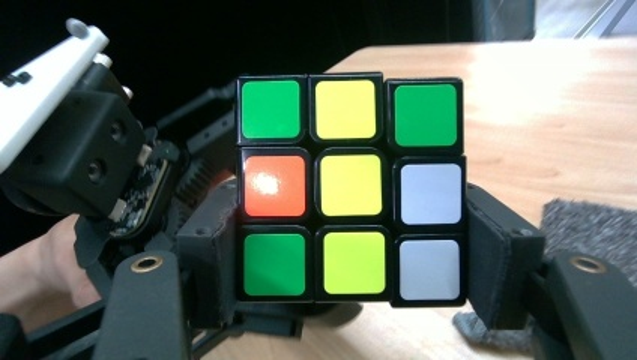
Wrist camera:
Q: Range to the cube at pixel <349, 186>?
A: 0.078 m
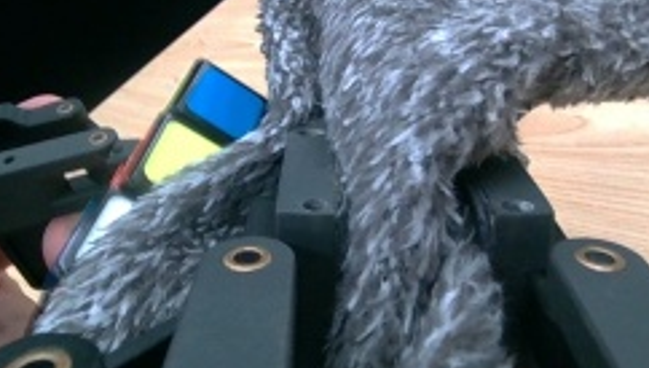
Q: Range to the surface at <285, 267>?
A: 0.069 m
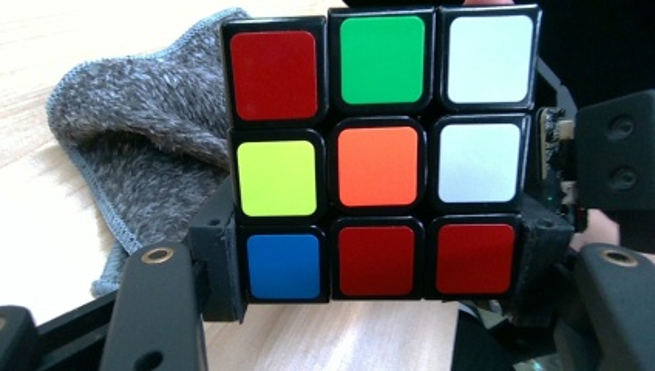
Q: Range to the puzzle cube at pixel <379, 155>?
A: 0.072 m
